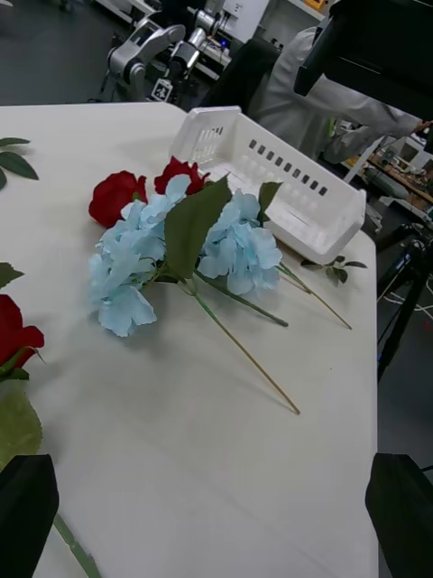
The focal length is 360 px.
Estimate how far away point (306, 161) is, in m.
0.82
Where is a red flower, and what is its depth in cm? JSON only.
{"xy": [107, 203], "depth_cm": 43.0}
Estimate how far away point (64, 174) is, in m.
0.51
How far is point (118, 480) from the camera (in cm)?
25.9
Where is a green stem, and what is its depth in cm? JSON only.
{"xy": [85, 561], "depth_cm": 21.6}
